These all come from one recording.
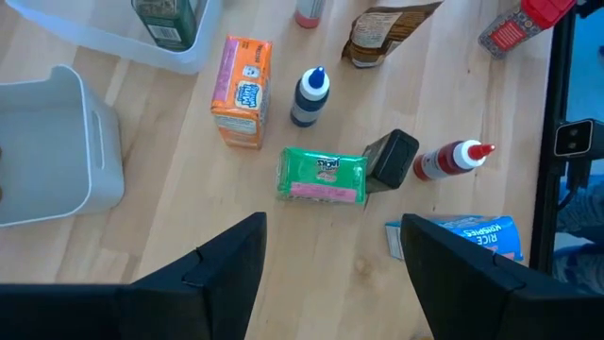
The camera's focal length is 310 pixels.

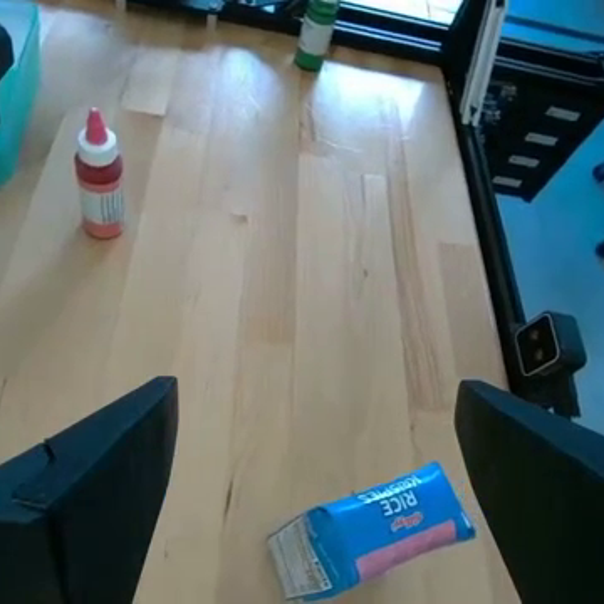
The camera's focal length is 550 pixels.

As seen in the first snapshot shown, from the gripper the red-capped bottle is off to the right.
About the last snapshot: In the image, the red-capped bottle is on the left.
